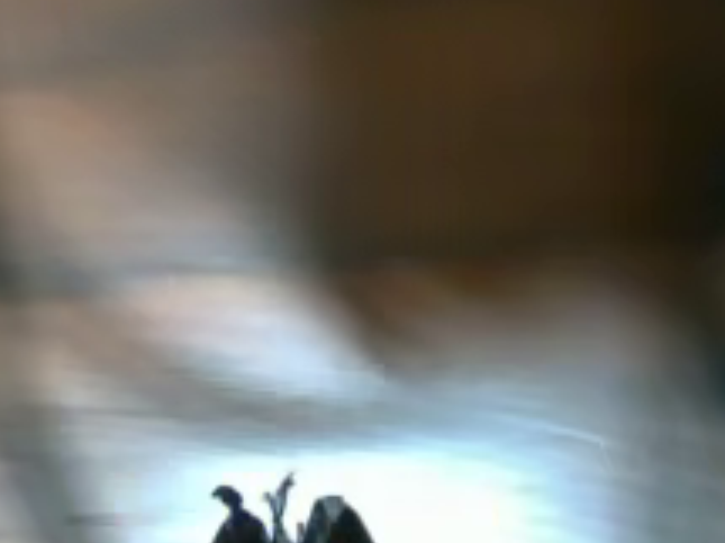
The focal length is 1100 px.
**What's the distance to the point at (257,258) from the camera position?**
0.125 m

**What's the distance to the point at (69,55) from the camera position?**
0.122 m

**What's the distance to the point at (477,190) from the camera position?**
0.120 m

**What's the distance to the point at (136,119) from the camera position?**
0.123 m

